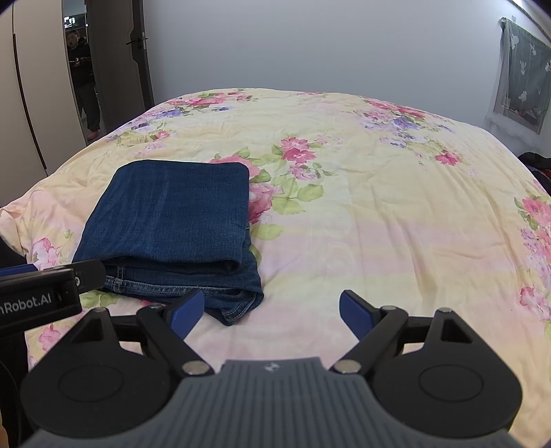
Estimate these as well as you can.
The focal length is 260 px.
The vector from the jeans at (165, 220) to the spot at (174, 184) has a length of 7.3 cm.
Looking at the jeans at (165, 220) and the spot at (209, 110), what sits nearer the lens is the jeans at (165, 220).
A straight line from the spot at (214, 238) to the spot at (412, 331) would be 25.1 cm long.
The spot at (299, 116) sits 75.3 cm from the camera.
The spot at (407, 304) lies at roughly 28.2 cm from the camera.
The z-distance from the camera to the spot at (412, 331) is 7.7 cm.
